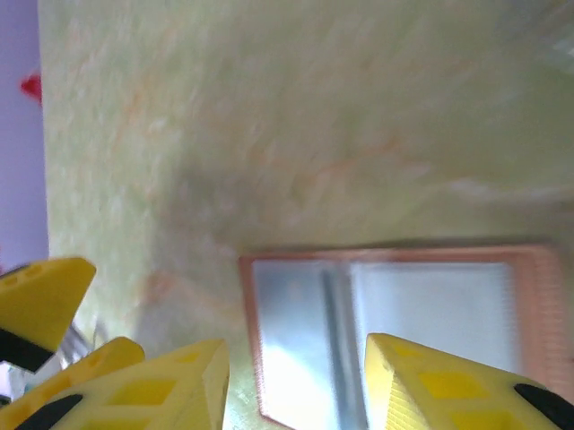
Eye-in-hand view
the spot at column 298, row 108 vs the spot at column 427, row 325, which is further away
spot at column 298, row 108
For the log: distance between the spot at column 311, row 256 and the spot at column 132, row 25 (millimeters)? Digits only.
254
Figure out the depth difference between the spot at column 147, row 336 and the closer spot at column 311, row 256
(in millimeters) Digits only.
137
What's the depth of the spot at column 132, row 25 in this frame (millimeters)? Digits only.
291
